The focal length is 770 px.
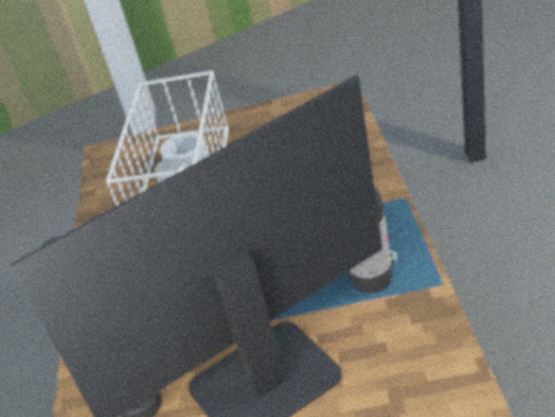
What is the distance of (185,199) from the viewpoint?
3.272 feet

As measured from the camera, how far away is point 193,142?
1814 millimetres

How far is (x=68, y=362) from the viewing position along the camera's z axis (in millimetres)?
1007

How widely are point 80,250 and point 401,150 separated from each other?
208.8 centimetres

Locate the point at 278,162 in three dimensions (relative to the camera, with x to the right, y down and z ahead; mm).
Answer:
(2, -64, 1062)

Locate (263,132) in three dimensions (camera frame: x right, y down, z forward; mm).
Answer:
(-19, -102, 1022)

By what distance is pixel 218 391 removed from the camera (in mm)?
1256

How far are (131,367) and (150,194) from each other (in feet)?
0.899

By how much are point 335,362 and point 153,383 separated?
0.311 metres

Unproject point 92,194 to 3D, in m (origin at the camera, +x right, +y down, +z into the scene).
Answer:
(-0.436, -0.034, 1.782)

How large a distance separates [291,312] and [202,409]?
0.246 metres

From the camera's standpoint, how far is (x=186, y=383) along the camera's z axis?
1294 millimetres

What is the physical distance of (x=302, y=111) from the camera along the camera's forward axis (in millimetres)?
1045

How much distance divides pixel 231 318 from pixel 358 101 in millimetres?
361

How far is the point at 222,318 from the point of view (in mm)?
1138

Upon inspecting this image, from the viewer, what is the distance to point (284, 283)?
3.875ft

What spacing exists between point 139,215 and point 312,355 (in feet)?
1.497

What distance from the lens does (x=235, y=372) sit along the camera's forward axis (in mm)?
1280
